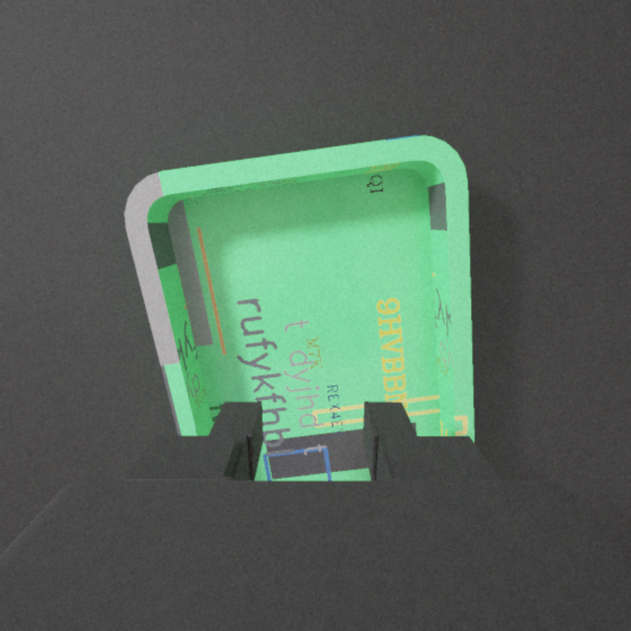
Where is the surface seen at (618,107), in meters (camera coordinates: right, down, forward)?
(0.113, -0.078, 0.136)

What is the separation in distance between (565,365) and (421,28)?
14.8 cm

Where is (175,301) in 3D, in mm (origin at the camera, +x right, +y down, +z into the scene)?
(-54, -5, 140)

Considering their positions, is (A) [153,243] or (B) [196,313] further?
(B) [196,313]

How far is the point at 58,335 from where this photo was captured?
0.511 feet

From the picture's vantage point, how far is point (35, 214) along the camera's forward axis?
0.471ft

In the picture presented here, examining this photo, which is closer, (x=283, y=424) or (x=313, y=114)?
(x=313, y=114)

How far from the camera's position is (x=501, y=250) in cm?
14.9

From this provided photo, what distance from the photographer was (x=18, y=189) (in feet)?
0.463

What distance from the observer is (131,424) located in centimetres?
16.7

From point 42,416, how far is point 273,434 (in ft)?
0.346

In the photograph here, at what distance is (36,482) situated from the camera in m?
0.174

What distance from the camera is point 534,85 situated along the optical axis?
0.440 ft

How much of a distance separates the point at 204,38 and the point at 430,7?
81mm

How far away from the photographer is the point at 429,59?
132mm

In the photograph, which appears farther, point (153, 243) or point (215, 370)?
point (215, 370)

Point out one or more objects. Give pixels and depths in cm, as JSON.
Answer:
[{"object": "tray", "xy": [311, 295], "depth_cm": 15.0}]

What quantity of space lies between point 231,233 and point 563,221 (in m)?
0.133
